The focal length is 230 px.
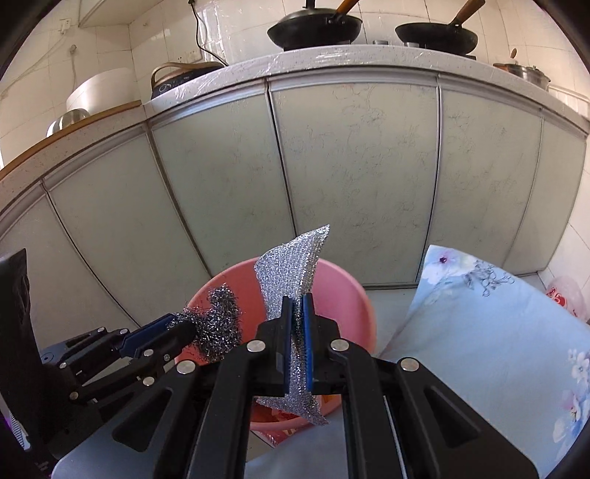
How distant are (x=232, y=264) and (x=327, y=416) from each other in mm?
712

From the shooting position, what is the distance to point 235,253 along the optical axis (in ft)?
2.516

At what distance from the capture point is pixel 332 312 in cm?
30.1

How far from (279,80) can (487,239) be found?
0.770 metres

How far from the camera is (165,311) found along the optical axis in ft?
1.977

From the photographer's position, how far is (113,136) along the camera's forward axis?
38.7cm

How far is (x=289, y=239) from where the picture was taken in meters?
0.690

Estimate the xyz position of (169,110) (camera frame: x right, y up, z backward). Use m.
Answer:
(-0.342, 0.358, -0.468)

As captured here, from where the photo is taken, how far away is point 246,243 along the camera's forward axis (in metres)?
0.725

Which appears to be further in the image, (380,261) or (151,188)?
(380,261)

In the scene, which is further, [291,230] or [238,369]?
[291,230]

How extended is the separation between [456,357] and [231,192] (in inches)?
24.52

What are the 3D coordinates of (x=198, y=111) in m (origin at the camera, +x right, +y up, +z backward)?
(-0.248, 0.335, -0.471)

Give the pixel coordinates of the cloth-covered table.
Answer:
[490,331]

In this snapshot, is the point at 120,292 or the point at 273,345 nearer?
the point at 273,345

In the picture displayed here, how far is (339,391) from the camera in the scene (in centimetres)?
6.6

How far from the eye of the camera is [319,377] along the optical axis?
6.7 cm

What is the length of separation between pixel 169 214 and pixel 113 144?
0.300m
